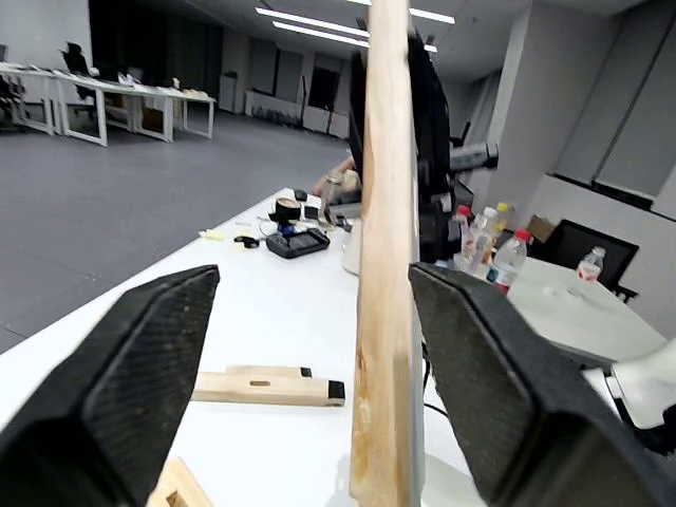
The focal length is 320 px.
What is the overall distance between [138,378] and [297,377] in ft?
1.475

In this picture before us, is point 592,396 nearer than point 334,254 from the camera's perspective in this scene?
Yes

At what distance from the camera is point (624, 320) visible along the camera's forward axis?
95.3 centimetres

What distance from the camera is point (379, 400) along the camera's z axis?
0.104 metres

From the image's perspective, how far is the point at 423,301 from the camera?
0.086 m

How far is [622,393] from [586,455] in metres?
0.384

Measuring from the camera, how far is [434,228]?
217mm

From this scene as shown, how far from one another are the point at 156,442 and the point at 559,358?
0.079m

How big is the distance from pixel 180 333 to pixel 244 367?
0.442m

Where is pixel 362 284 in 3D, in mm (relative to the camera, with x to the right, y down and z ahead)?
(11, 7, 120)

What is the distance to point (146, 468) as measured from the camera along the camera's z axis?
6.2cm

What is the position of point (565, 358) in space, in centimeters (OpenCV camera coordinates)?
(4.0, 1.6, 5.6)

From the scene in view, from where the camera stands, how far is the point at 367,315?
0.377 ft

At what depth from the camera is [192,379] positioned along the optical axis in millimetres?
82

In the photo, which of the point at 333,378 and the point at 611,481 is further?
the point at 333,378

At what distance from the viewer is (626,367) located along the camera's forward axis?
331 millimetres

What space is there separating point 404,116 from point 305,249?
2.386 feet

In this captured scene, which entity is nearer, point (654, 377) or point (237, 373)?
point (654, 377)

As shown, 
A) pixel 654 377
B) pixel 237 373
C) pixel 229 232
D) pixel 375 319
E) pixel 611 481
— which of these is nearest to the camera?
pixel 611 481

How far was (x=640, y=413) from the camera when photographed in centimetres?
30.5

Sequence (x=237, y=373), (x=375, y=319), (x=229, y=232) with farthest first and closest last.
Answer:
(x=229, y=232)
(x=237, y=373)
(x=375, y=319)

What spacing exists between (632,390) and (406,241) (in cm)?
35.7

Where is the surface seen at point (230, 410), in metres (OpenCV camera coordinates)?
(-0.143, 0.199, 0.442)
